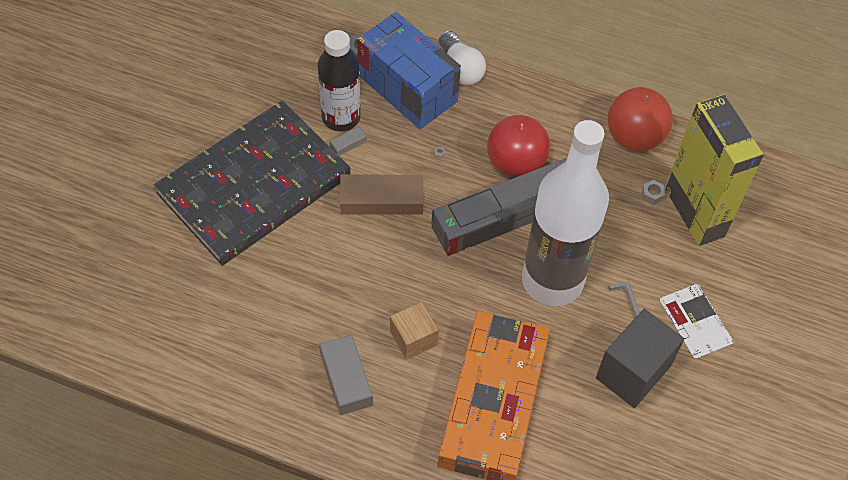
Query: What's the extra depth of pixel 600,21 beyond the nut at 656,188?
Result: approx. 1.26 metres
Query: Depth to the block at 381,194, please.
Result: approx. 1.48 metres
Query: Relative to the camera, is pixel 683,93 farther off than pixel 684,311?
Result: yes
